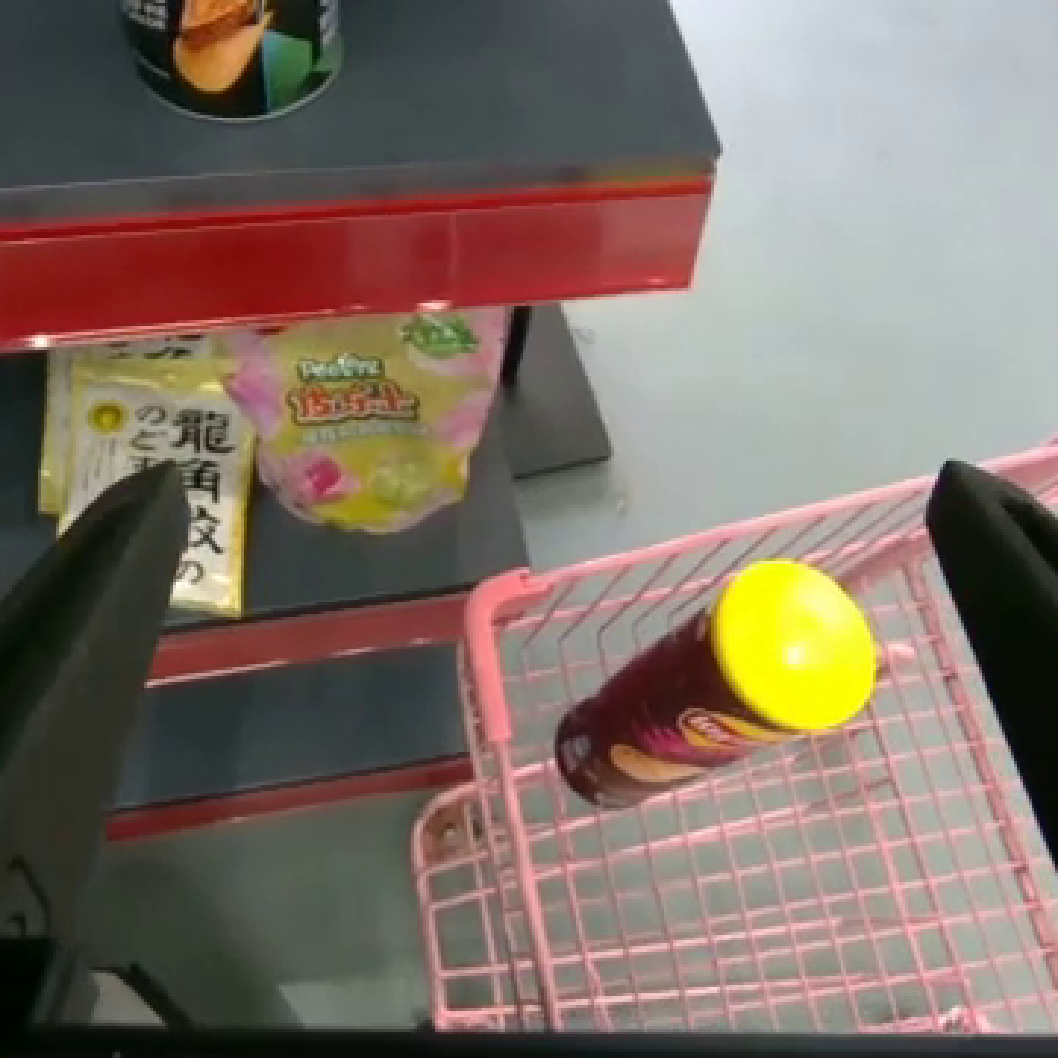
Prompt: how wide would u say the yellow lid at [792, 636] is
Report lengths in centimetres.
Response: 6.8 centimetres.

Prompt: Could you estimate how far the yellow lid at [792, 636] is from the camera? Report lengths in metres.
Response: 0.374 metres.

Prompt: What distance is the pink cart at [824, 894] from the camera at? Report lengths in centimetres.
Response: 110.9 centimetres.

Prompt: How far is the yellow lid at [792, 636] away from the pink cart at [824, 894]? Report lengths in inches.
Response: 34.2 inches.

